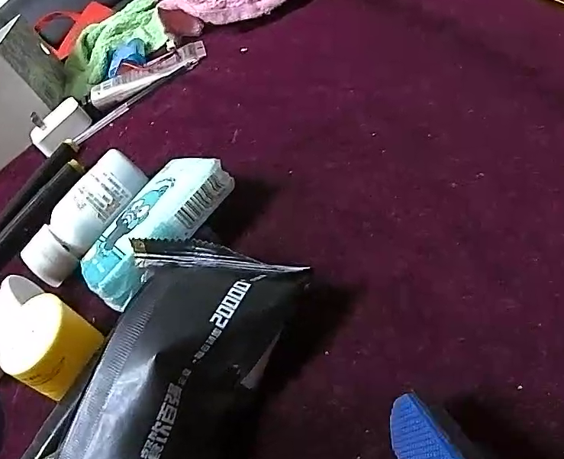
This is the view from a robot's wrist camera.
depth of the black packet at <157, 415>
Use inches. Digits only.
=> 4.9
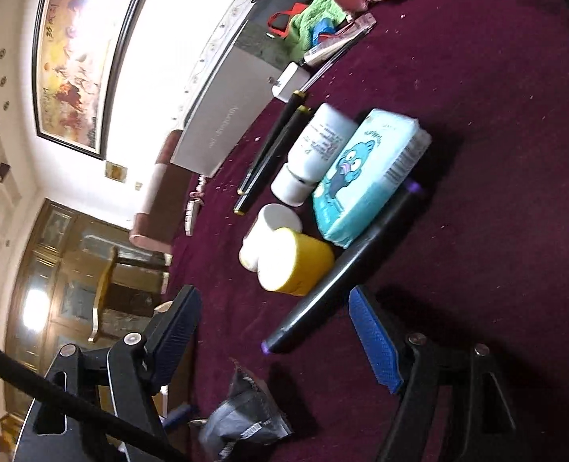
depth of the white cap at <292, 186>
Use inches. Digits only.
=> 7.6
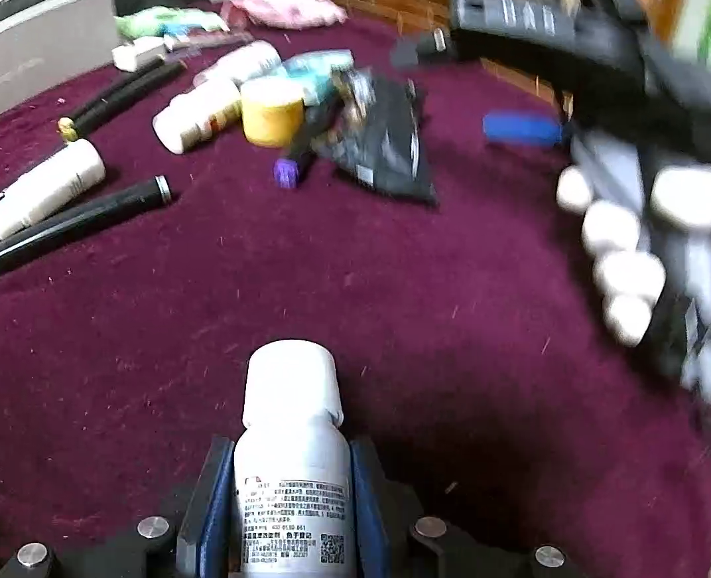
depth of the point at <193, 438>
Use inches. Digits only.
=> 5.1
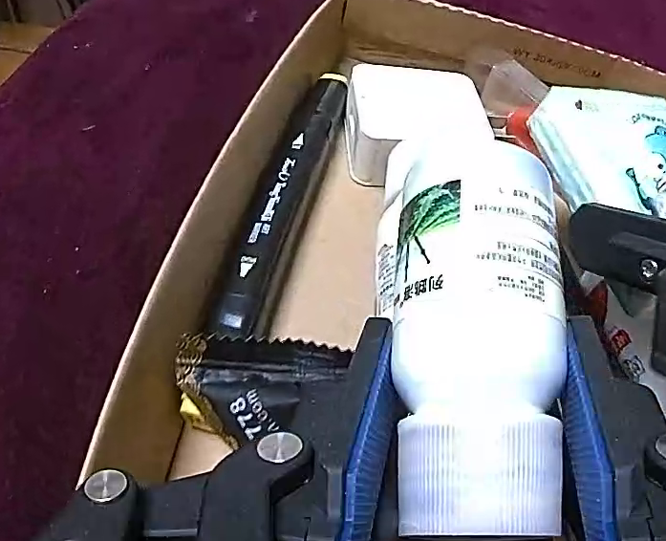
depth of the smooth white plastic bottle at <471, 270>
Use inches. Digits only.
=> 4.1
